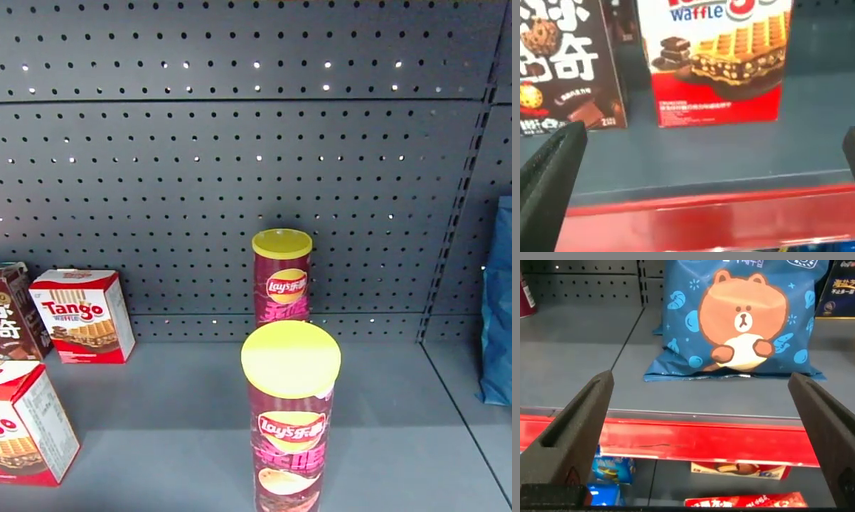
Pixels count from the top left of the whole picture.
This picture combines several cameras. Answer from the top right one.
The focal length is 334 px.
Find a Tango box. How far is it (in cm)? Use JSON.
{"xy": [718, 38], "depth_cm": 22.4}
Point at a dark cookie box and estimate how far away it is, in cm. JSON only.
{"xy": [537, 50], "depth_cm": 22.7}
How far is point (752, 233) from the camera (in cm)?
22.3
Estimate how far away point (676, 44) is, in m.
0.23
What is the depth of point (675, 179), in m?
0.23
